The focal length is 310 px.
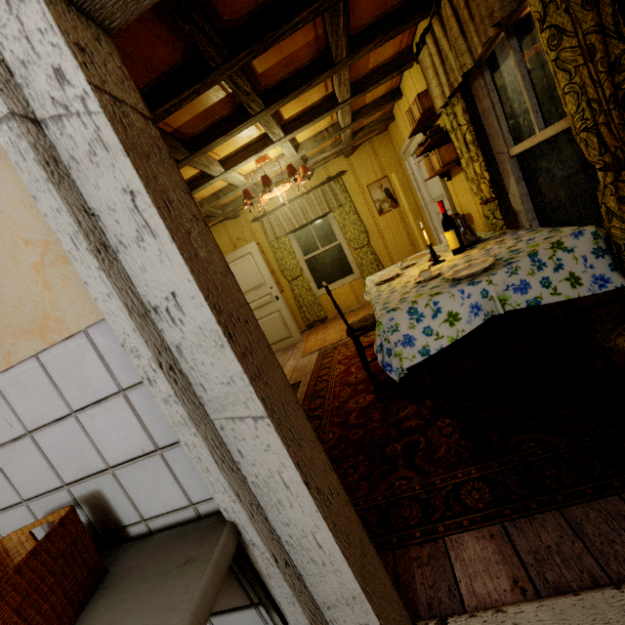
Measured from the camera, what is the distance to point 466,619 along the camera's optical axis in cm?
109

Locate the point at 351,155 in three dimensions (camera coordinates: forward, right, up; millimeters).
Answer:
(6023, 744, 3021)

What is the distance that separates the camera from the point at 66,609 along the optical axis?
70 centimetres

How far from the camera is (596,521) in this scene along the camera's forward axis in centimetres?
121

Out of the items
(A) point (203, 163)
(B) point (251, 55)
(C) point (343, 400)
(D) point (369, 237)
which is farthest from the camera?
(D) point (369, 237)

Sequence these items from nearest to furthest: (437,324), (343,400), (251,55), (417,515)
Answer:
1. (417,515)
2. (437,324)
3. (251,55)
4. (343,400)

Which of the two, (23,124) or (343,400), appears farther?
(343,400)

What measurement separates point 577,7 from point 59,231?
1999 millimetres

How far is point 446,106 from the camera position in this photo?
2.75 meters

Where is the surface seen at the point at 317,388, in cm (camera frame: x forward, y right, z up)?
(362, 6, -88)

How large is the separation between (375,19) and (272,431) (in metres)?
3.36

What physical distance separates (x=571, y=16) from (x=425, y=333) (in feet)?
5.04

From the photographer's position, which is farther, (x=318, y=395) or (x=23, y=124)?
(x=318, y=395)

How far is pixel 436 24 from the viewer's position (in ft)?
7.34

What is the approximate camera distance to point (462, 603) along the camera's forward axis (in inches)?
45.7

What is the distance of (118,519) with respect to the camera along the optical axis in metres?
0.92

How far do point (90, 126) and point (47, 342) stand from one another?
1.76 ft

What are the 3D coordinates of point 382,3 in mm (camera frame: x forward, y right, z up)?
(2465, 551, 2438)

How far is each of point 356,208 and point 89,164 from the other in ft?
19.6

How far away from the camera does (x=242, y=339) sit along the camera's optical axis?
81 centimetres

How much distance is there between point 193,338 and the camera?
0.74 metres

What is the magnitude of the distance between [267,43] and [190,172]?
202cm

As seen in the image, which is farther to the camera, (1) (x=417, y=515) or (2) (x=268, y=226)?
(2) (x=268, y=226)
